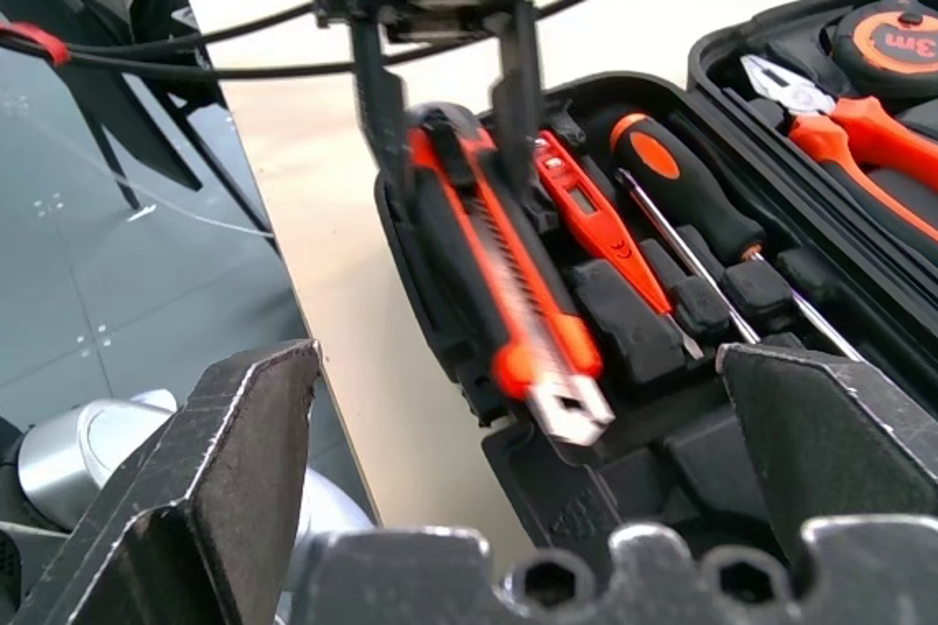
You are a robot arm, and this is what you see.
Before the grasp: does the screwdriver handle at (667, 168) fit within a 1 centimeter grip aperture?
No.
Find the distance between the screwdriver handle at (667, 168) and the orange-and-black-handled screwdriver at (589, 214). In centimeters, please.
Approx. 3.8 centimeters.
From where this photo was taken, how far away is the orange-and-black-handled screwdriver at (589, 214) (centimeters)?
Approx. 24.8 centimeters.
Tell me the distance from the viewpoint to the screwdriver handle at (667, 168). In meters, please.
Approx. 0.254 meters.
